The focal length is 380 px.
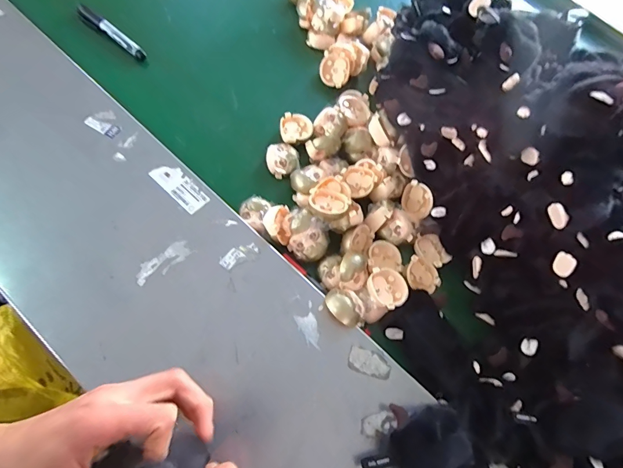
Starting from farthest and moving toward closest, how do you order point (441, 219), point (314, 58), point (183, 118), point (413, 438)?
1. point (314, 58)
2. point (183, 118)
3. point (441, 219)
4. point (413, 438)

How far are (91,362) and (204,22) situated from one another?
535 millimetres

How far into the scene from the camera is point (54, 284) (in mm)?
421

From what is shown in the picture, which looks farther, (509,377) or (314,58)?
(314,58)

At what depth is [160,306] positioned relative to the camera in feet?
1.377

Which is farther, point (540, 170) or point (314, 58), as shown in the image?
point (314, 58)

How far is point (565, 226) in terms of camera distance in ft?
1.330

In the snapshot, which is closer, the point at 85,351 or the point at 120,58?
the point at 85,351

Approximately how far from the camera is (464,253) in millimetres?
484

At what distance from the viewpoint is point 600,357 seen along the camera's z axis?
1.276 ft

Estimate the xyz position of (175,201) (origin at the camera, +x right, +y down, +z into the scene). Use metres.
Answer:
(-0.167, -0.039, 0.469)

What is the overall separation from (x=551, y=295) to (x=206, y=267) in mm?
396

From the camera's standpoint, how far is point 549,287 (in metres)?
0.434

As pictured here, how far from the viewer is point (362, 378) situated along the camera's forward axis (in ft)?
1.375

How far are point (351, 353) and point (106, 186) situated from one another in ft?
1.156

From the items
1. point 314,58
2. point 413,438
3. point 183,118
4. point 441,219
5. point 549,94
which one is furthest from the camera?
point 314,58

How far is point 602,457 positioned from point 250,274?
392mm

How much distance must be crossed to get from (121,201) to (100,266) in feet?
0.269

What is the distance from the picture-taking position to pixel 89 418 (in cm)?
25.1

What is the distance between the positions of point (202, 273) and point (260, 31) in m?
0.435

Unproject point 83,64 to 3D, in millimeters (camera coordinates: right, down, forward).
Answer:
(-351, -261, 590)

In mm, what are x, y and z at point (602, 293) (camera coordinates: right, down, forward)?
(289, 59, 380)

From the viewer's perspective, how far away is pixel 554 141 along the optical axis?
0.449 m
